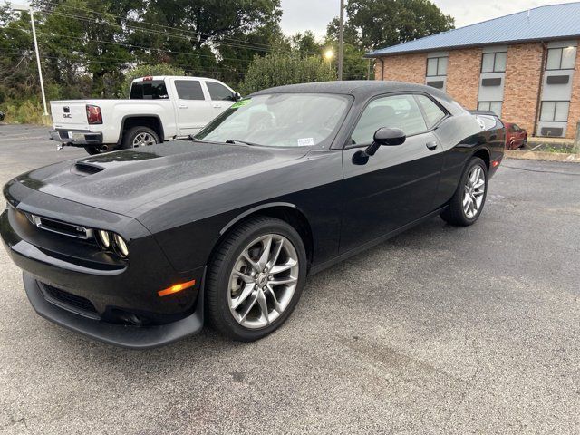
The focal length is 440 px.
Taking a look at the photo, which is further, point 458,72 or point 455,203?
point 458,72

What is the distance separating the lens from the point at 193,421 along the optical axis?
2.03 metres

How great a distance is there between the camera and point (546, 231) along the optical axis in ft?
15.6

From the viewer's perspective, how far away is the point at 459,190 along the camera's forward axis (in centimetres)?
448

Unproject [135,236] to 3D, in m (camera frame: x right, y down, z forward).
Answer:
(-0.71, 0.09, 2.05)

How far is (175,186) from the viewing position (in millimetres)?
2398

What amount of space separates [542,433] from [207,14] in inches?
2058

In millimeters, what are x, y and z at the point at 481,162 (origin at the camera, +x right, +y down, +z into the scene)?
(2082, -596, 4824)

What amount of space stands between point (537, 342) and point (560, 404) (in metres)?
0.59

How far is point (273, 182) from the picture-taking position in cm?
266

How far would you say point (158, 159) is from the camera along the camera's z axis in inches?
119

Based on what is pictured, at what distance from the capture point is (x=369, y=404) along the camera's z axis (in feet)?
6.96

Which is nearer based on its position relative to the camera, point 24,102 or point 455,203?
point 455,203

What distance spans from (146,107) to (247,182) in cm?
757

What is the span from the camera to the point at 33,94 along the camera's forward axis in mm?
38250

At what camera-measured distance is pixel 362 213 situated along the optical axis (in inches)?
127

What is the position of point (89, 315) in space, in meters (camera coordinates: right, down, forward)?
(-1.05, 0.52, 2.33)

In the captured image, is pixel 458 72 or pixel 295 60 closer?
pixel 295 60

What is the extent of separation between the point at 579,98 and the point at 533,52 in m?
4.00

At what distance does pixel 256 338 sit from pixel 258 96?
2335 mm

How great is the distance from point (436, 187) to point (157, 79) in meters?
8.17

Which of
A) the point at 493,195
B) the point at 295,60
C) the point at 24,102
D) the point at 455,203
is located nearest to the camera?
the point at 455,203

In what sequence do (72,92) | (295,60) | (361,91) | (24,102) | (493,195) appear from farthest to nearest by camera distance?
(72,92) > (24,102) > (295,60) > (493,195) > (361,91)
